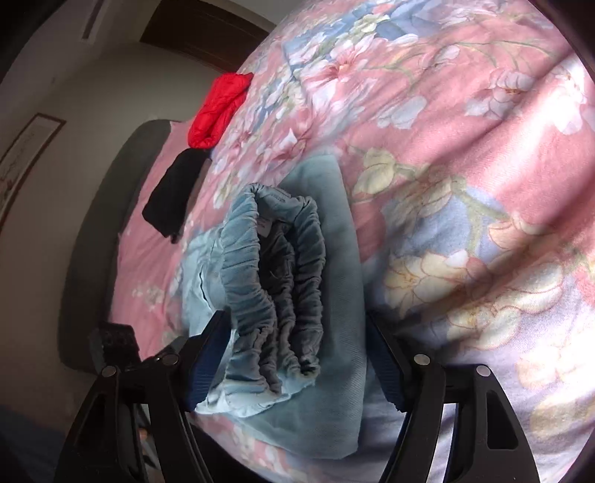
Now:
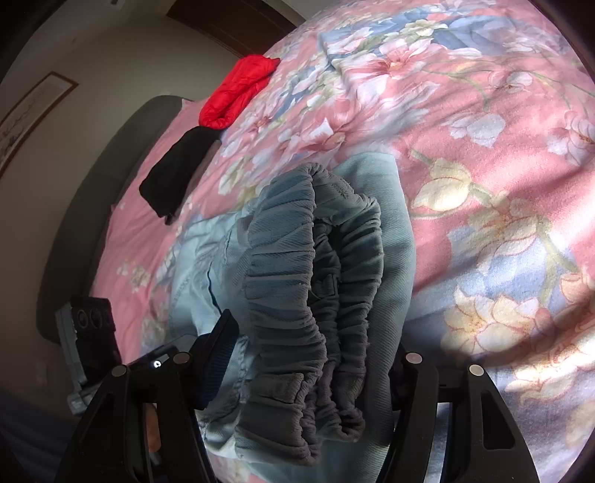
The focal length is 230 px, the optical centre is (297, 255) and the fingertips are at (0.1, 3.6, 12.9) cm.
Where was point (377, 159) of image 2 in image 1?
[318, 162]
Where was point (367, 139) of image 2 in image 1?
[320, 142]
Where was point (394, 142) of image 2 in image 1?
[336, 143]
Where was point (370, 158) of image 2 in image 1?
[312, 162]
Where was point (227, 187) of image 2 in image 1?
[219, 201]
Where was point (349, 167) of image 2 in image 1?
[297, 172]
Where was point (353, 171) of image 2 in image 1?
[301, 176]
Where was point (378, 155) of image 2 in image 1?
[319, 157]
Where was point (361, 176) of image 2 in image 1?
[306, 179]
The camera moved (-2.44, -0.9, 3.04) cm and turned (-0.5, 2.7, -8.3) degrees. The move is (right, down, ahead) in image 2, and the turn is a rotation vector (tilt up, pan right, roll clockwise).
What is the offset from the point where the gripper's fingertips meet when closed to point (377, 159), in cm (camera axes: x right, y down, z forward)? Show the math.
Match in image 1: (318, 162)
Lens distortion: too large to triangulate
Estimated depth ~ 10.9 cm
Right of the camera ~ 4.2 cm
Down from the camera ~ -5.1 cm
From the fingertips = (right, down, depth) - fingertips = (4.2, -5.1, 10.9) - (0.1, 3.6, 12.9) = (4.1, -8.7, -2.0) cm
Between the fingers? no
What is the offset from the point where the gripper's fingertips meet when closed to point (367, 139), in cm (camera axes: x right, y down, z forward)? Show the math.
Match in image 1: (320, 142)
Lens distortion: too large to triangulate
Estimated depth ~ 14.1 cm
Right of the camera ~ 4.9 cm
Down from the camera ~ -8.1 cm
From the fingertips = (right, down, depth) - fingertips = (4.9, -8.1, 14.1) - (0.1, 3.6, 12.9) = (4.8, -11.7, 1.2) cm
Between the fingers? no
